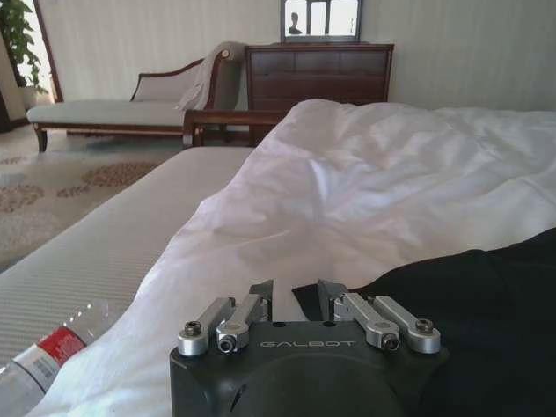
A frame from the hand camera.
**how far away is the surface at x=151, y=77 from the camera in this shot
Use m. Number only.**
3.340

**The surface at x=346, y=82 or the surface at x=59, y=362: which one is nearer the camera?**
surface at x=59, y=362

**I need to know: is the surface at x=477, y=320 nearer the camera than the surface at x=508, y=382 is? Yes or no?**
no

**Depth of the surface at x=349, y=22 from the viewer, in m? Number only.**
3.000

